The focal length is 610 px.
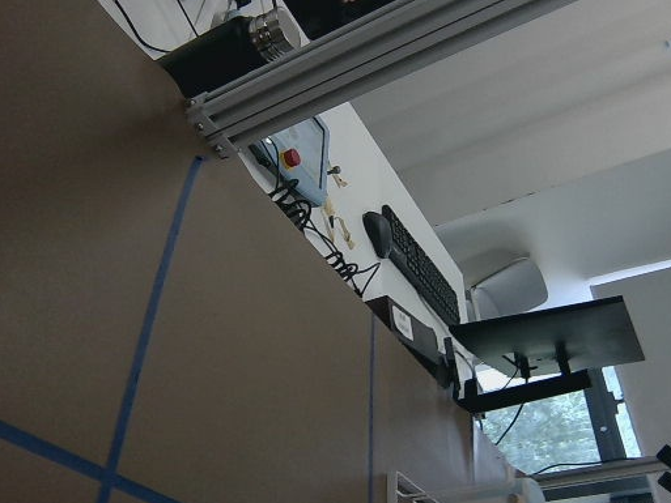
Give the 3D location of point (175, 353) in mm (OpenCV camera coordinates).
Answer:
(-139, 89, 533)

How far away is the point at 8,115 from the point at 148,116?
0.523ft

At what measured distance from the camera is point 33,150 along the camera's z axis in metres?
0.47

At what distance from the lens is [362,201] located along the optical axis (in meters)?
1.34

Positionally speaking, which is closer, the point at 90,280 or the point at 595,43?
the point at 90,280

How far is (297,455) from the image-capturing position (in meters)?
0.65

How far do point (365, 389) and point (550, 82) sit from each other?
2225 millimetres

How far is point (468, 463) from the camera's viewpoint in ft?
3.64

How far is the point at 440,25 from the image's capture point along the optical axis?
554 mm

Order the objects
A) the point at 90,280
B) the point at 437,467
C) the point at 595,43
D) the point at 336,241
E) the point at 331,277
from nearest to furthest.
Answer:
the point at 90,280 < the point at 331,277 < the point at 437,467 < the point at 336,241 < the point at 595,43

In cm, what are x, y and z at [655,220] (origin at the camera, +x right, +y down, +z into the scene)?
(133.2, -13.1, 249.8)

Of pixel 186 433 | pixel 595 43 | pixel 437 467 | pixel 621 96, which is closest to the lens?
pixel 186 433

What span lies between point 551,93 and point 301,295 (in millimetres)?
2072

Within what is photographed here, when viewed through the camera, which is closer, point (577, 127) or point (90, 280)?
point (90, 280)

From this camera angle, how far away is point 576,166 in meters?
2.37

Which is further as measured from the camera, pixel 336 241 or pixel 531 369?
pixel 531 369

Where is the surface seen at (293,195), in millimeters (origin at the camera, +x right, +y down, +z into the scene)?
(-71, -95, 1035)

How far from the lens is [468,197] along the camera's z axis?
2.56 meters

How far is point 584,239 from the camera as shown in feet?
8.56

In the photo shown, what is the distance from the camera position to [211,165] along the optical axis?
0.67 meters

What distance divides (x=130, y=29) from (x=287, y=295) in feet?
1.32

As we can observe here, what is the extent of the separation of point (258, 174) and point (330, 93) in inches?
14.91

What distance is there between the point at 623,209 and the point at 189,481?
2.38 metres
